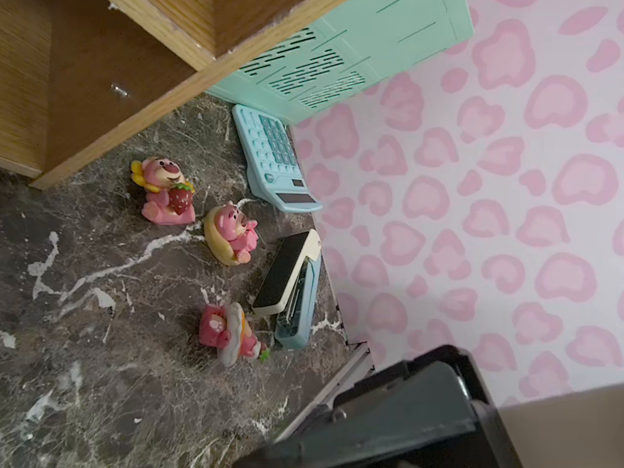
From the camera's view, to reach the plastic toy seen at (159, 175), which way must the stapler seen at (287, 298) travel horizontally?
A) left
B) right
A)
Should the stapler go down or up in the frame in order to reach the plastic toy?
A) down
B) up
B)
